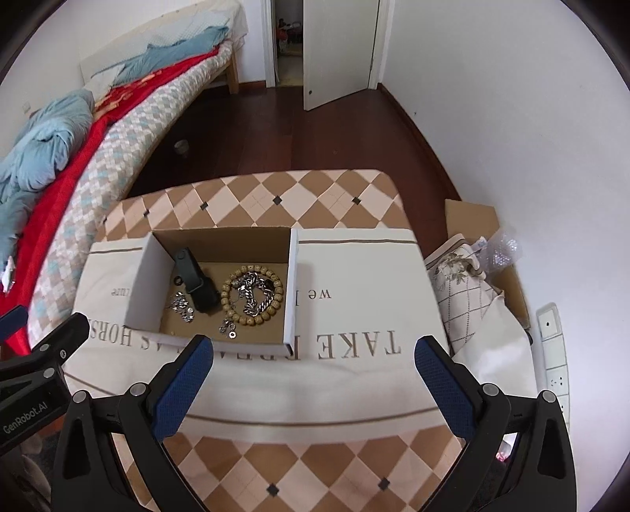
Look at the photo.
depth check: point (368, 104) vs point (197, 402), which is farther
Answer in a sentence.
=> Depth comparison of point (368, 104) and point (197, 402): the farther is point (368, 104).
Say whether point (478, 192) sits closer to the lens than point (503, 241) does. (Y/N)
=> N.
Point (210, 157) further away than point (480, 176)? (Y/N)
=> Y.
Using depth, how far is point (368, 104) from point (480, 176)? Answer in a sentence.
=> The 3D distance between point (368, 104) and point (480, 176) comes to 1.156 m.
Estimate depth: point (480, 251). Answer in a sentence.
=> The camera is separated from point (480, 251) by 0.658 m.
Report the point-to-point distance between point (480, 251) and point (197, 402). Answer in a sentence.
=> The segment joining point (480, 251) and point (197, 402) has a length of 0.835 m.
